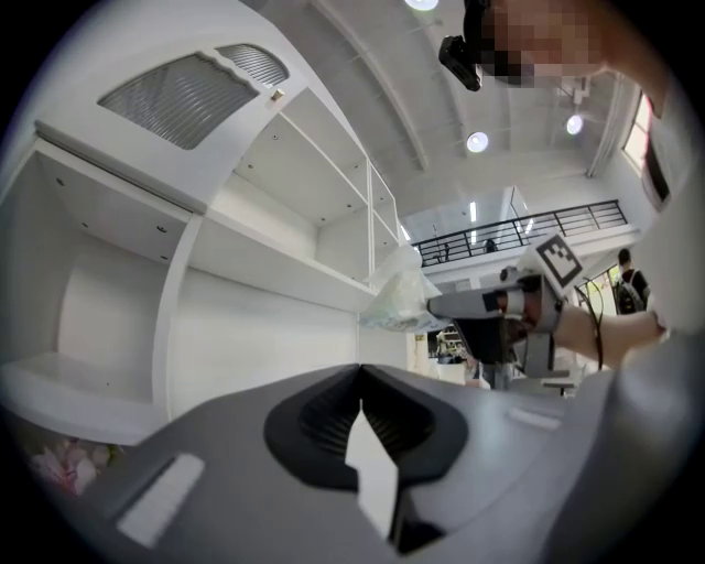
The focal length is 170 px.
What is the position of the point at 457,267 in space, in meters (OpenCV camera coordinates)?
(2.426, -0.319, 3.581)

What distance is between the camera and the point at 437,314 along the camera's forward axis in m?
0.17

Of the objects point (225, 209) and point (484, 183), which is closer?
point (225, 209)

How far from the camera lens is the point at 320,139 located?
57.2 centimetres

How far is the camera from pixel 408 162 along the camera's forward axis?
4.04 m

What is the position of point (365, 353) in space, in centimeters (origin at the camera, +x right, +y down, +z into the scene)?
(4.5, 34.0, 74.0)

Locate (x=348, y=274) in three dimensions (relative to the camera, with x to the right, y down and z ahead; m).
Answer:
(-0.021, -0.018, 0.520)

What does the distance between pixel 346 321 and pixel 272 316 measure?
0.36 m

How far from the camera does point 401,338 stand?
67.0cm

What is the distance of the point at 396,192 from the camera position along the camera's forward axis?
190.75 inches

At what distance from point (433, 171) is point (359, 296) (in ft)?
16.63

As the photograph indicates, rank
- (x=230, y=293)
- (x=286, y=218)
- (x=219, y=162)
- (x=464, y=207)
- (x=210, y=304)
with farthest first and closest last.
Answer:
(x=464, y=207) > (x=286, y=218) > (x=230, y=293) > (x=210, y=304) > (x=219, y=162)

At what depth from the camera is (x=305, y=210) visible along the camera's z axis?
58.4 cm

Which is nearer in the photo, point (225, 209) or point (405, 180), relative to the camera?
point (225, 209)

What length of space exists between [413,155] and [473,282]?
145.54 inches

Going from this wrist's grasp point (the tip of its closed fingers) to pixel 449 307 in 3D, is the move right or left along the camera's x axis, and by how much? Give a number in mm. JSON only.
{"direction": "right", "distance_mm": 95}

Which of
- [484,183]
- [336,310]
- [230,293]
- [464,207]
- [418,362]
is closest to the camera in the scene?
[230,293]

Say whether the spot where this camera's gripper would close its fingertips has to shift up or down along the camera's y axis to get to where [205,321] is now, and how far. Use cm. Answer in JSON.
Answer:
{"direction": "down", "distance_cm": 4.0}

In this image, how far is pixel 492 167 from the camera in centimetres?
319.7

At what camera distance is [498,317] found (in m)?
0.15

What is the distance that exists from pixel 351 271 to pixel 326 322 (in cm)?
24.5

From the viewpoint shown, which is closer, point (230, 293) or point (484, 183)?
point (230, 293)

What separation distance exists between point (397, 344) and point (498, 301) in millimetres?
588

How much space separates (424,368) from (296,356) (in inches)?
51.59

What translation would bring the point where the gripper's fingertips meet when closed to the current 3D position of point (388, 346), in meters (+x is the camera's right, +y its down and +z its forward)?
(0.136, 0.236, 0.581)

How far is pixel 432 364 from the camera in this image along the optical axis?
60.40 inches

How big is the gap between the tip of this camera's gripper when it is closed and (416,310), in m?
0.10
